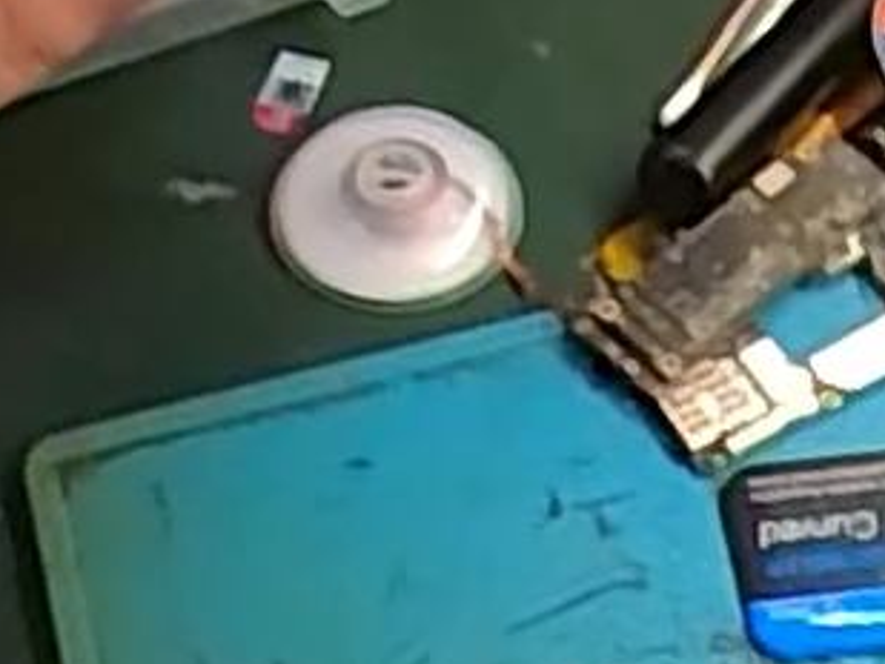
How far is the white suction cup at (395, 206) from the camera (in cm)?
37.9
